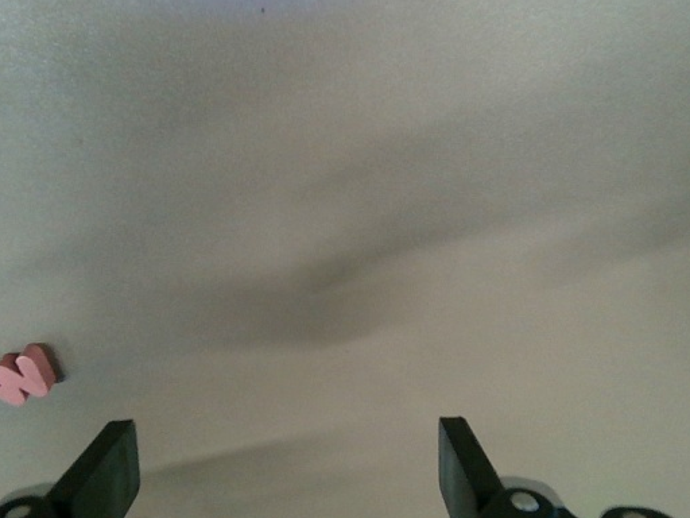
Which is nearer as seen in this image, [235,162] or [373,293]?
[235,162]

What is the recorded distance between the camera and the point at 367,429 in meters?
0.27

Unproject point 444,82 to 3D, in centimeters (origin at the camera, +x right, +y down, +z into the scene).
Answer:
(3.2, -5.8, 17.0)

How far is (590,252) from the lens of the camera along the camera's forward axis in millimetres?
209

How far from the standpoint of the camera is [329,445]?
0.27 metres

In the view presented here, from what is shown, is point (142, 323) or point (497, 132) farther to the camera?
point (142, 323)

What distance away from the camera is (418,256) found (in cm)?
20.8

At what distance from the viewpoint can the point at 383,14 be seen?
0.16m

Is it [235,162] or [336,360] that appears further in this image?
[336,360]

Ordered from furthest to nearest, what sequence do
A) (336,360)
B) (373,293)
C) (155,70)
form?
1. (336,360)
2. (373,293)
3. (155,70)

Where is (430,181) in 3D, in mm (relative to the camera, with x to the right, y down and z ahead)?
(31, -28, 189)

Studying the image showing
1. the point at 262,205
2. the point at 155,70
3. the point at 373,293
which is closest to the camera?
the point at 155,70

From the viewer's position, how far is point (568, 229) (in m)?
0.20

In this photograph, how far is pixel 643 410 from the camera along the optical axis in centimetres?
26.3

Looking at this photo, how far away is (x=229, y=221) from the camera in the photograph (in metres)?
0.20

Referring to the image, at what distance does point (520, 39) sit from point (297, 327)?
0.458 feet

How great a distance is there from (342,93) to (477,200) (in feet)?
0.21

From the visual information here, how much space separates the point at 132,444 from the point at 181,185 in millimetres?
89

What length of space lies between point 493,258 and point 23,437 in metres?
0.25

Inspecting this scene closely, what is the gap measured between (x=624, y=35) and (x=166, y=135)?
15.3 centimetres

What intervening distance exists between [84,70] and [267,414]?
0.17 meters

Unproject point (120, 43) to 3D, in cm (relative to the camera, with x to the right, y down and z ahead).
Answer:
(-7.1, -6.8, 15.9)

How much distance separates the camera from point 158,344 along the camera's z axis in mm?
230
